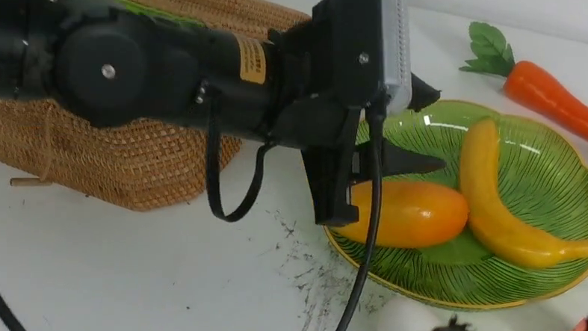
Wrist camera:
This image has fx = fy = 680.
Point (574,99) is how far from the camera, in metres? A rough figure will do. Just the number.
0.69
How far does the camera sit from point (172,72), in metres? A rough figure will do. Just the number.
0.35
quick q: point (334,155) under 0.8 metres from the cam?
Yes
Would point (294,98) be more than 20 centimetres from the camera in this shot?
Yes
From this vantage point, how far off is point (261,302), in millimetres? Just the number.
565
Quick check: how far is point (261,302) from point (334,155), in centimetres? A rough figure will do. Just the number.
22
